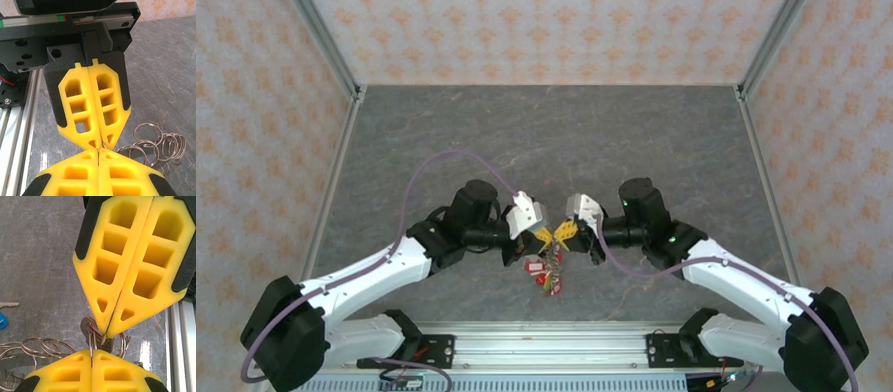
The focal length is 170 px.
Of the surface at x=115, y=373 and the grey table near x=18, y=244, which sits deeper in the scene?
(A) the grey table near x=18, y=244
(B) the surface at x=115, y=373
A
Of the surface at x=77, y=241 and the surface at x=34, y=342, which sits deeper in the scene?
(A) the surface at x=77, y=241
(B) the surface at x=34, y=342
B
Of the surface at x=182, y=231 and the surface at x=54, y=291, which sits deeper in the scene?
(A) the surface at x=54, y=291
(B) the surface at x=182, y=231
A
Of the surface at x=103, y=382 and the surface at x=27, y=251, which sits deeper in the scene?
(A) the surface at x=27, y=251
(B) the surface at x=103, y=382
A
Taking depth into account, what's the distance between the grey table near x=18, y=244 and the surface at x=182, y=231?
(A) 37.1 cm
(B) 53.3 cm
A
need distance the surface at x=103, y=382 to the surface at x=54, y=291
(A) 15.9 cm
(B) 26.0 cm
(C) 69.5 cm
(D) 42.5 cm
B
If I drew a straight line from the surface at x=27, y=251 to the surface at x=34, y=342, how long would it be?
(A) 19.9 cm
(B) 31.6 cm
A
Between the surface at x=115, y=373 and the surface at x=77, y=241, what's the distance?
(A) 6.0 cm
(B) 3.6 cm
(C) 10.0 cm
A
